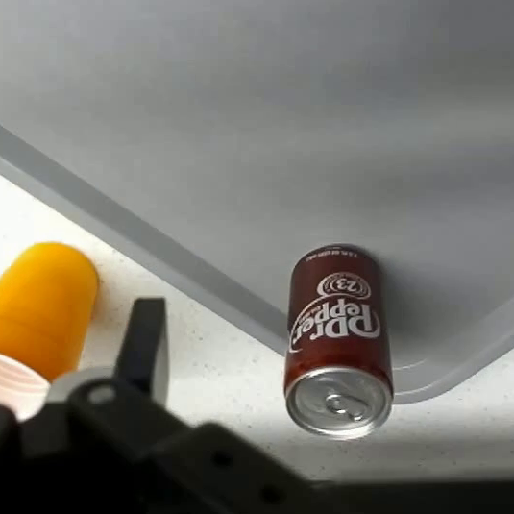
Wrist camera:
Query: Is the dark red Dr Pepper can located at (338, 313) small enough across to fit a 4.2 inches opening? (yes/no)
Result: yes
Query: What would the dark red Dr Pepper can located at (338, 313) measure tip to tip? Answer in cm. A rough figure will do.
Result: 11 centimeters
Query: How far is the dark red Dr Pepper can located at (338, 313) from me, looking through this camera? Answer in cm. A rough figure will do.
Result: 37 centimeters
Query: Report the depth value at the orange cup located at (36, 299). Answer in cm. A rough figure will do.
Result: 40 centimeters
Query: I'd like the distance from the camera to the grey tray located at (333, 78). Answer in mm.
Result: 367 millimeters
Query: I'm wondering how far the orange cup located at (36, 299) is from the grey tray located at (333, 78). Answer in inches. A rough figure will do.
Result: 8 inches
